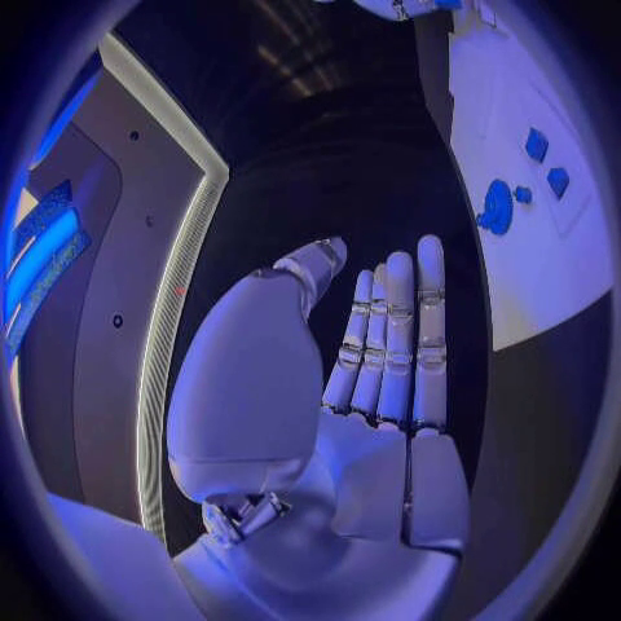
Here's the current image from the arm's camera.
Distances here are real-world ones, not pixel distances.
Query: How far do you reckon the spot at (x=355, y=119) is from the spot at (x=238, y=215)?
Result: 938 millimetres
Query: If I'm looking through this camera, how far away is the spot at (x=254, y=232)?
Result: 962 millimetres
Query: Compare the depth of the spot at (x=236, y=170) and the spot at (x=299, y=206). Which is farther?
Result: the spot at (x=236, y=170)
